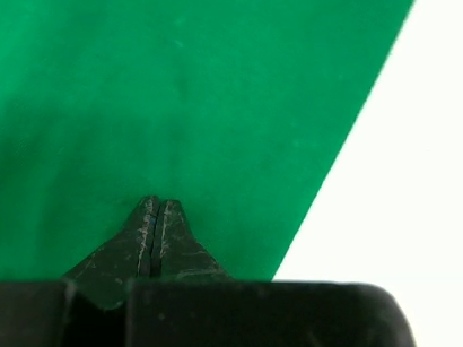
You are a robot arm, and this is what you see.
How far to the left or right of where the gripper is pointing is the green cloth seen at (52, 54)?
A: 0.034 m to the left
B: 0.034 m to the right
Answer:
A
Estimate how far from the lens the green cloth is.
A: 0.140 m
B: 0.250 m
Answer:
A
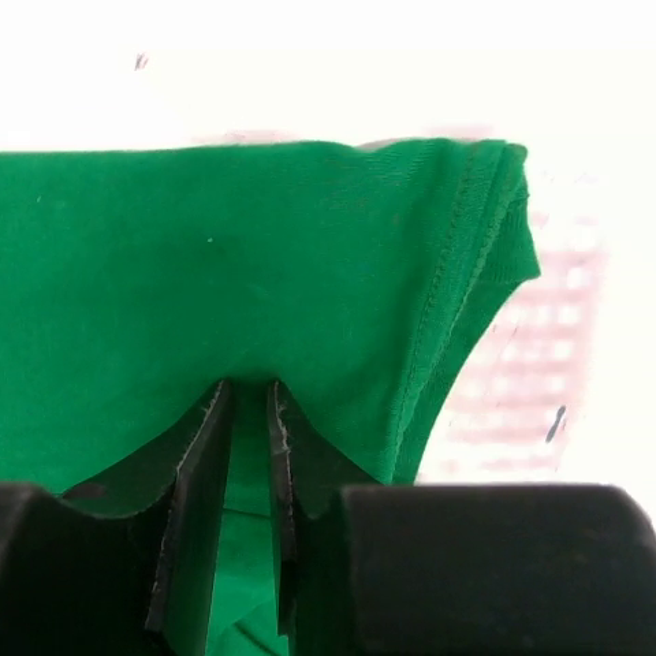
How far to the left or right of where the gripper is pointing is the green cloth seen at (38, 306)?
A: 0.055 m to the left
B: 0.055 m to the right
Answer:
A
Estimate how far from the lens the green cloth is.
A: 0.594 m
B: 0.288 m
C: 0.140 m
Answer:
C
